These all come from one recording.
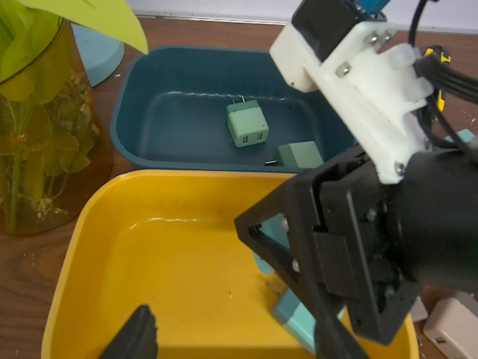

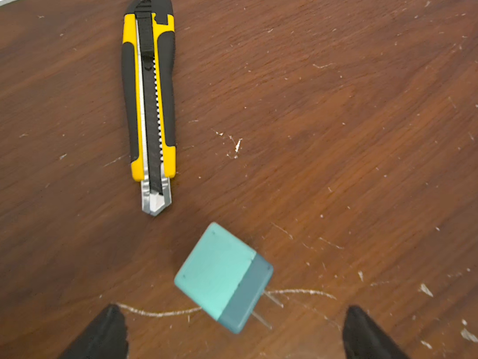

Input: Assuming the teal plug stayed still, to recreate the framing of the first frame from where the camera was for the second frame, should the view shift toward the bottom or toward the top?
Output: Toward the bottom.
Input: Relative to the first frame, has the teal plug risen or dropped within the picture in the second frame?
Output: Dropped.
